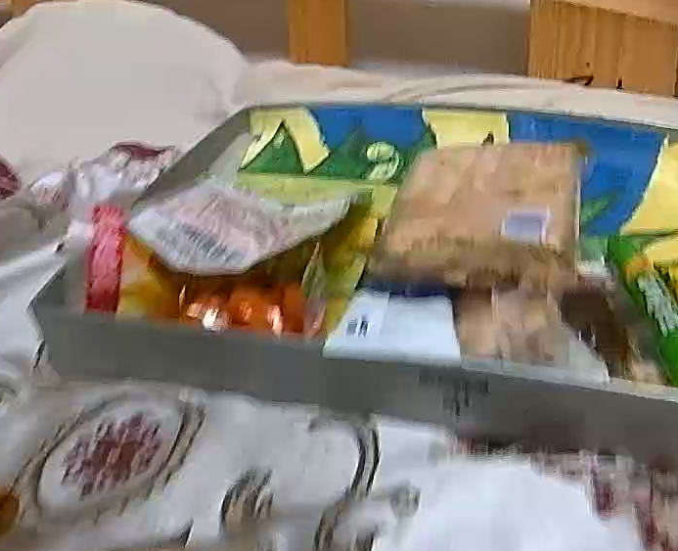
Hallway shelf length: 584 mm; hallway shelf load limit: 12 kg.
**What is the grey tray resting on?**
The tray is resting on a white cloth with a printed pattern.

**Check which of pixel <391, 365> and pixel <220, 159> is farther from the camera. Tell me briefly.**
That would be pixel <220, 159>.

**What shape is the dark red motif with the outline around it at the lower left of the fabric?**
It is roughly oval.

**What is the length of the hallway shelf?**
584 mm

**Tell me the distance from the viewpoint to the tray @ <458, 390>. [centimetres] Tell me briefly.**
Maybe 24.4 cm.

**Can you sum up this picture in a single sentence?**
A shallow grey tray holding several packaged items sits on a patterned white cloth, with a pale cushion-like shape and wooden posts behind it.

